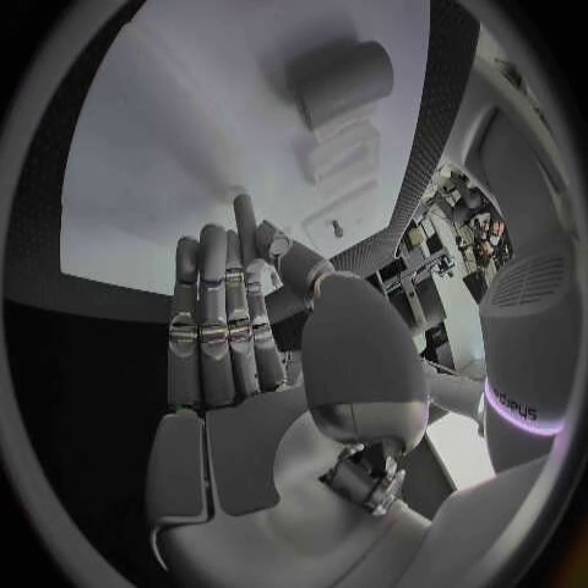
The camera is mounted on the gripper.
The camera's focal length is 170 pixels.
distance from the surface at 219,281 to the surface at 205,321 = 21 millimeters
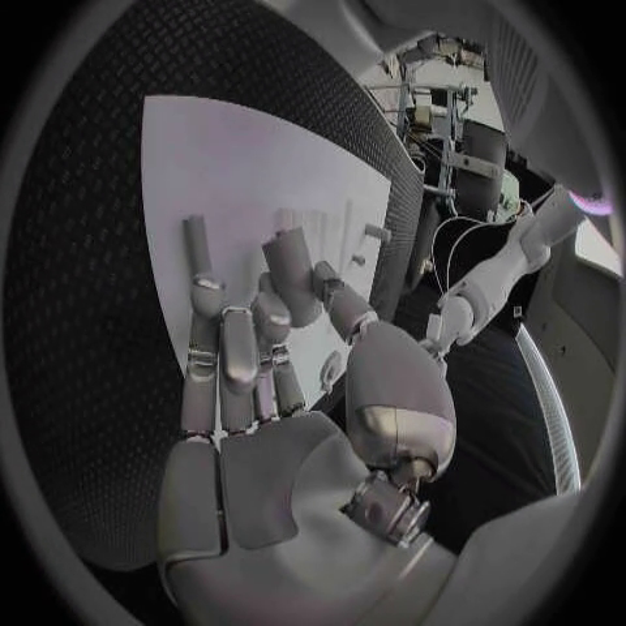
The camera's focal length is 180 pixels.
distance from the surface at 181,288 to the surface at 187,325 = 25 millimeters
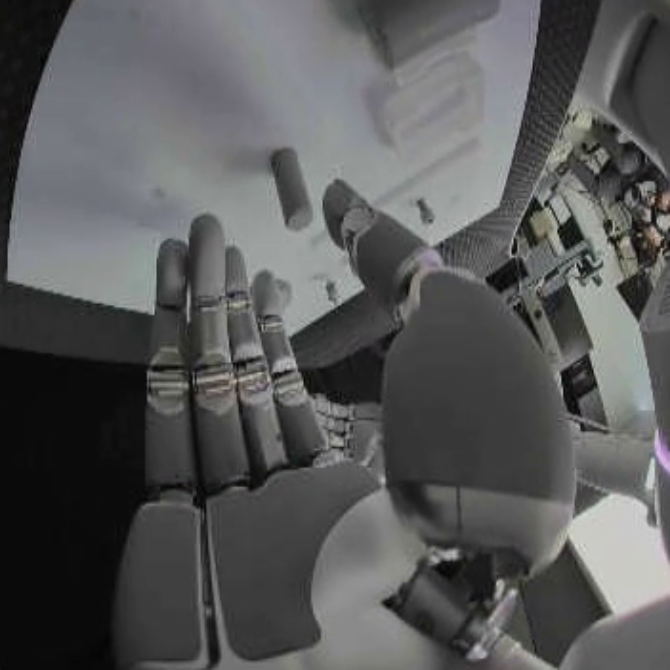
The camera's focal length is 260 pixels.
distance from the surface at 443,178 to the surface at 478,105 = 66 millimeters
